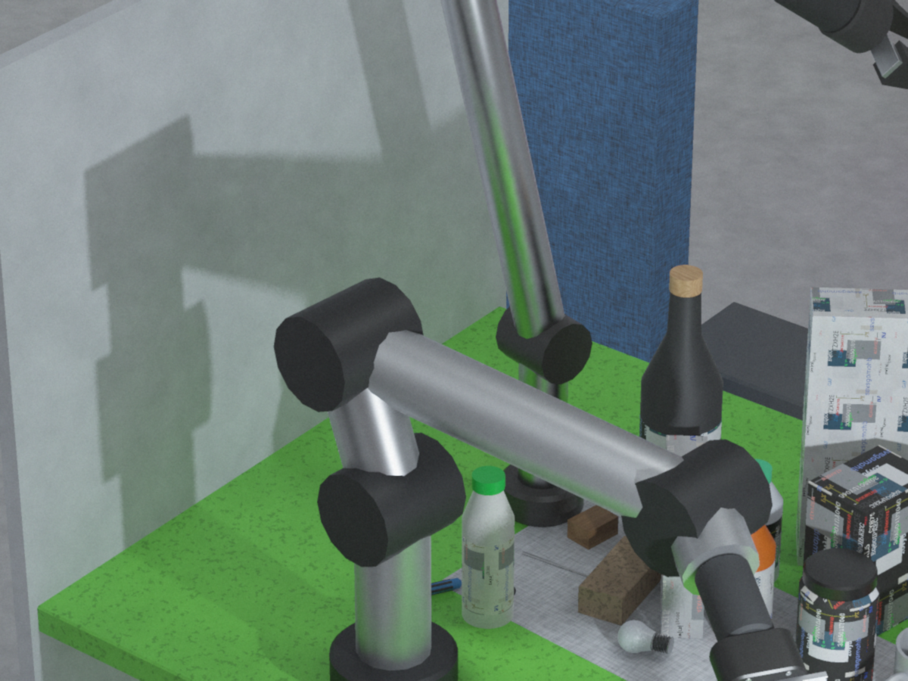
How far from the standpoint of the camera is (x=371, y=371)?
2.784 meters

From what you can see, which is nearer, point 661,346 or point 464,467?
point 661,346

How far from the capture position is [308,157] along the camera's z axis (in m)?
3.176

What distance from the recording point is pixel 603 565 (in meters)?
3.056

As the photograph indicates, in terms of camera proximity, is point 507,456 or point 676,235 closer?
point 507,456

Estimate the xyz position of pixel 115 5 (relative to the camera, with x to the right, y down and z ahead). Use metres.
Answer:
(-0.298, -0.295, 2.894)

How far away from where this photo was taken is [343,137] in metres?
3.213

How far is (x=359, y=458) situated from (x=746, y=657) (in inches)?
15.20

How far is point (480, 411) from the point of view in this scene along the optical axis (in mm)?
2773

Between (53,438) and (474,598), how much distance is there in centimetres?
41.1

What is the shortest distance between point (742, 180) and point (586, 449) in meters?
2.861

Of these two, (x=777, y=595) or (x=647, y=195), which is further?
(x=647, y=195)

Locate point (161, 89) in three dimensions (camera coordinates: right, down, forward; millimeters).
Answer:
(-264, -226, 2965)

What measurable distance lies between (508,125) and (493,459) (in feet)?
1.527

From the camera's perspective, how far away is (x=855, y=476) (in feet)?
9.745

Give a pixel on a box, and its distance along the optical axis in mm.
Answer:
(617, 585), 3028 mm

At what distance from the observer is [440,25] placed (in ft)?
10.783

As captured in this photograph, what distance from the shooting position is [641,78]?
4142mm
